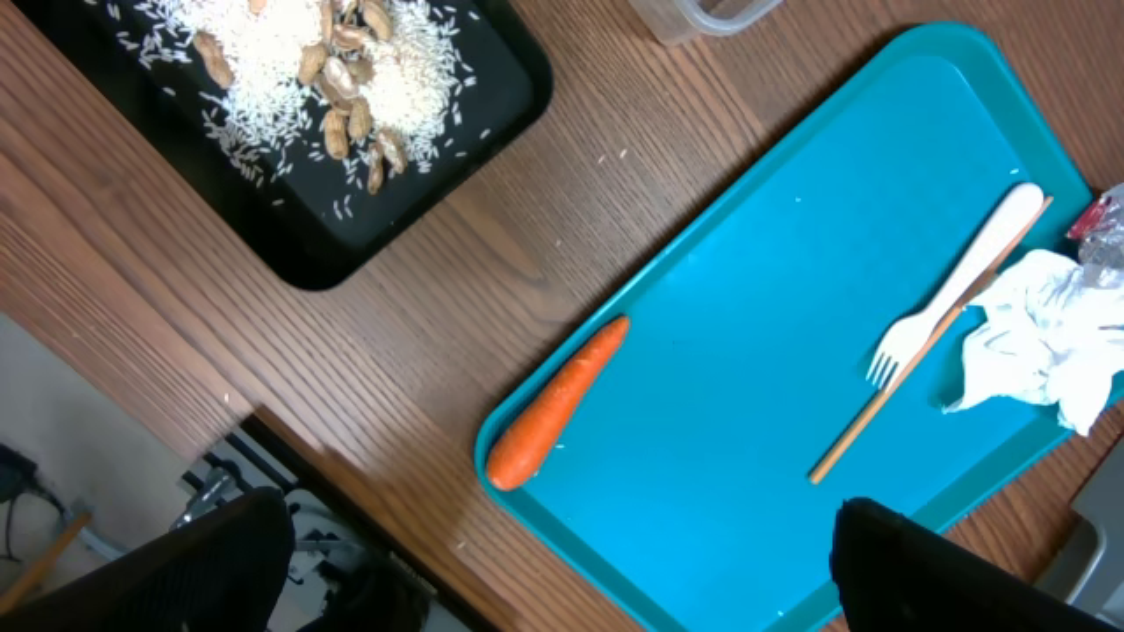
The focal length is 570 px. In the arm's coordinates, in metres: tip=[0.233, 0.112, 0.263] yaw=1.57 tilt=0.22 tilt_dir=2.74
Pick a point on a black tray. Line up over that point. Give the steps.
Black tray: pixel (309, 243)
Going straight down, the gripper lands at: (525, 262)
Error right in the picture ≈ -0.130 m
Error up in the picture ≈ 0.012 m
Picture right, in the arm's axes = (cos(yaw), sin(yaw)) = (cos(1.57), sin(1.57)) = (0.001, 1.000)
Picture up, in the arm's axes = (-sin(yaw), cos(yaw)) = (-1.000, 0.001)
Move = error right * picture right + error up * picture up = -0.130 * (0.001, 1.000) + 0.012 * (-1.000, 0.001) = (-0.012, -0.130) m
New position = tip + move = (0.233, 0.112) + (-0.012, -0.130) = (0.221, -0.018) m
Distance to move = sqrt((-0.012)^2 + (-0.130)^2) = 0.131 m
Already lined up (within 0.02 m)? 0.131 >= 0.02, so no
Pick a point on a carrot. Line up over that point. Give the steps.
Carrot: pixel (520, 450)
Going straight down, the gripper lands at: (525, 262)
Error right in the picture ≈ -0.005 m
Error up in the picture ≈ -0.115 m
Picture right, in the arm's axes = (cos(yaw), sin(yaw)) = (cos(1.57), sin(1.57)) = (0.001, 1.000)
Picture up, in the arm's axes = (-sin(yaw), cos(yaw)) = (-1.000, 0.001)
Move = error right * picture right + error up * picture up = -0.005 * (0.001, 1.000) + (-0.115) * (-1.000, 0.001) = (0.115, -0.005) m
New position = tip + move = (0.233, 0.112) + (0.115, -0.005) = (0.348, 0.107) m
Distance to move = sqrt(0.115^2 + (-0.005)^2) = 0.115 m
Already lined up (within 0.02 m)? 0.115 >= 0.02, so no
